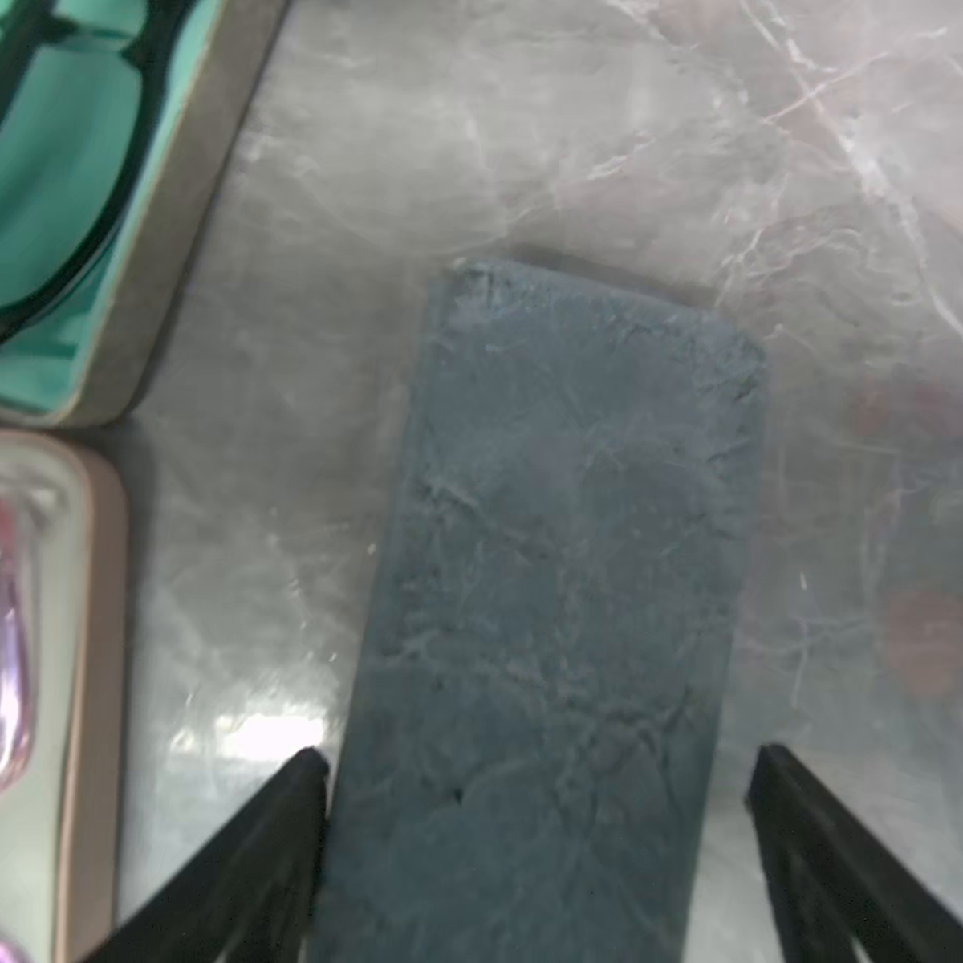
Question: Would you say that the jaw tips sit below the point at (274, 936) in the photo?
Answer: no

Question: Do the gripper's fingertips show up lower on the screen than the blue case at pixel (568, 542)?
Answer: yes

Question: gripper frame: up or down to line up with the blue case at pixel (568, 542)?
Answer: up

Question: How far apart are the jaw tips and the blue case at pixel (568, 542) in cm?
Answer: 4.0 centimetres

